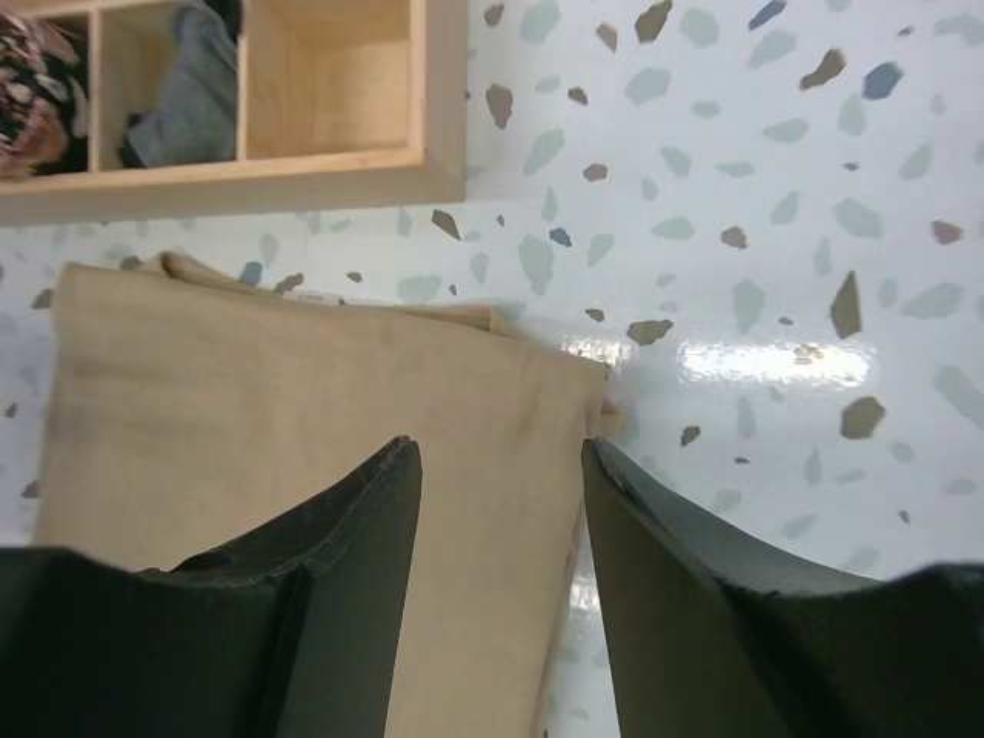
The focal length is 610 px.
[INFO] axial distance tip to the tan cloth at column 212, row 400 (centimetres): 11
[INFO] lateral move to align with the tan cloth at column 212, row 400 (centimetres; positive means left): 15
